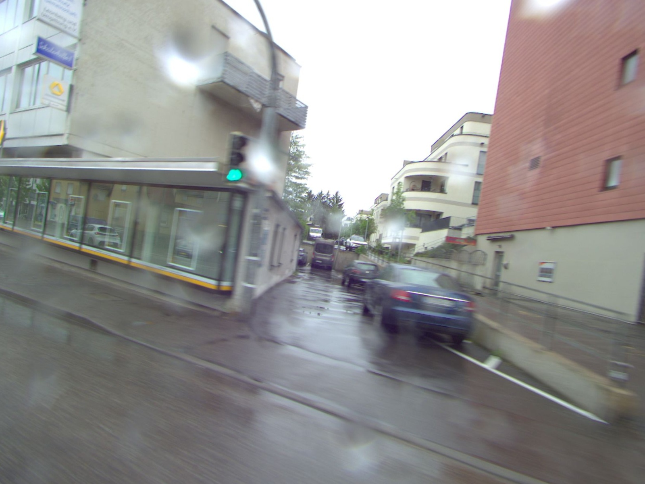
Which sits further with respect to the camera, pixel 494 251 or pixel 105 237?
pixel 494 251

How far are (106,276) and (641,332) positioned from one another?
48.1 ft

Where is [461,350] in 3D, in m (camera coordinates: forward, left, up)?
(7.84, -2.68, -2.04)

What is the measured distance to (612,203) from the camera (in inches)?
587

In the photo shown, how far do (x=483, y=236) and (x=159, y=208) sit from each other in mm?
21813

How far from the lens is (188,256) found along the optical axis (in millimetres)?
8580

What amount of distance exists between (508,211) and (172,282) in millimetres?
20194

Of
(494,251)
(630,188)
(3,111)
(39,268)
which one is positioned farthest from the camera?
(494,251)

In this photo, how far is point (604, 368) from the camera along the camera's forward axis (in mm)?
6742

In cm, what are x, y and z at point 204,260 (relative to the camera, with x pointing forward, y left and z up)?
(955, 289, -44)

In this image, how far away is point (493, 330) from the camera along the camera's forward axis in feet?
26.4

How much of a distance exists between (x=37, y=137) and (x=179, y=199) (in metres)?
7.20

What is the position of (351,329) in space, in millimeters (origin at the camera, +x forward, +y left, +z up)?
(8306, -589, -1755)

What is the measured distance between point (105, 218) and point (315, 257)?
81.8ft

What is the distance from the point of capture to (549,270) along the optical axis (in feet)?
59.9

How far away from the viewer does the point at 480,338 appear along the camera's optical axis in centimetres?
850

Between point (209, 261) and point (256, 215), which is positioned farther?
point (209, 261)

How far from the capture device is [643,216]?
13351 millimetres

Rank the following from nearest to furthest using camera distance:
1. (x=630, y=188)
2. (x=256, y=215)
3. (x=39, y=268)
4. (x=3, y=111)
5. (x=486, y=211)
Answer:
1. (x=256, y=215)
2. (x=39, y=268)
3. (x=630, y=188)
4. (x=3, y=111)
5. (x=486, y=211)

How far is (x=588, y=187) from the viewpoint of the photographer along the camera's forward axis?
1638 cm

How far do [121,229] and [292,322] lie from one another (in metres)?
5.40

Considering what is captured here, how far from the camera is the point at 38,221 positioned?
12903mm

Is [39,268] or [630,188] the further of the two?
[630,188]
